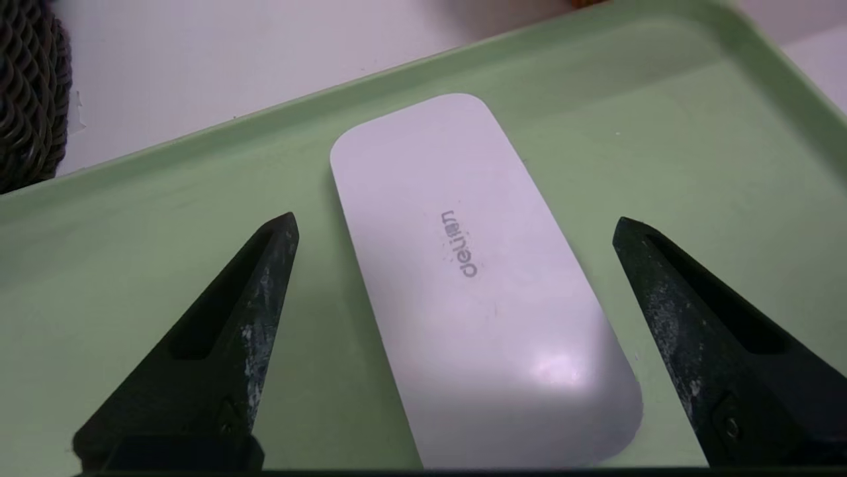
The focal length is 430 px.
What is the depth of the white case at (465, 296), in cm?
12.3
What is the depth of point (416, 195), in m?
0.137
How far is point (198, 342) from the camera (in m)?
0.078
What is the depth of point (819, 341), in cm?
13.2
